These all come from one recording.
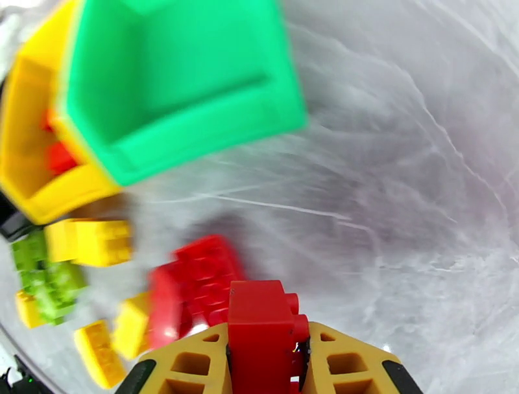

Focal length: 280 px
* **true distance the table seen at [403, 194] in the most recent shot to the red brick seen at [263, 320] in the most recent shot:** 0.12 m.
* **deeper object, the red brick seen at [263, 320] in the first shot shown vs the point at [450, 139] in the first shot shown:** The point at [450, 139] in the first shot shown.
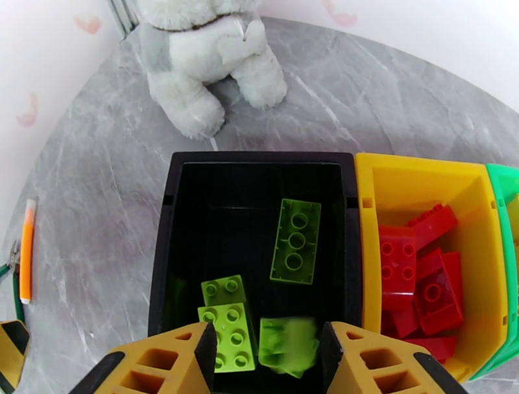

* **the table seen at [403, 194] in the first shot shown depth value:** 0.15 m.
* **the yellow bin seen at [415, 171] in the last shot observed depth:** 0.17 m.
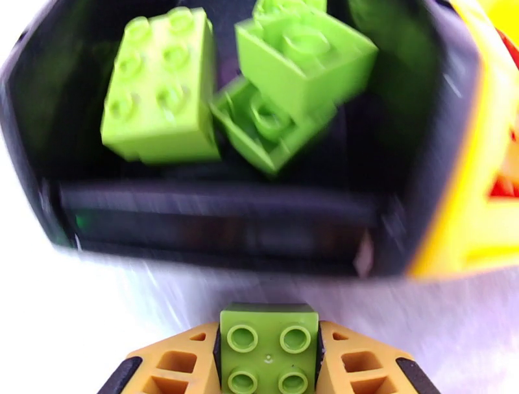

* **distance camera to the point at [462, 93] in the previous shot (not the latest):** 0.29 m.
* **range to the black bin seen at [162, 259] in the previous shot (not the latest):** 0.15 m.
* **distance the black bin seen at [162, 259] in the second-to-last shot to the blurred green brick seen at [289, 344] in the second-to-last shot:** 0.09 m.
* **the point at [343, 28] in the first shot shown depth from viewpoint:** 0.16 m.
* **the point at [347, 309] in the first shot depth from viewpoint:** 0.15 m.
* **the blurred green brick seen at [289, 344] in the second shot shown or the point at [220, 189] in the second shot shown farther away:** The point at [220, 189] in the second shot shown.
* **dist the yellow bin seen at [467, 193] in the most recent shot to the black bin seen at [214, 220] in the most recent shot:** 0.06 m.
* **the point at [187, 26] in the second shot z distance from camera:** 0.17 m.
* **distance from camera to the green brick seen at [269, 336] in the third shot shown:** 0.08 m.
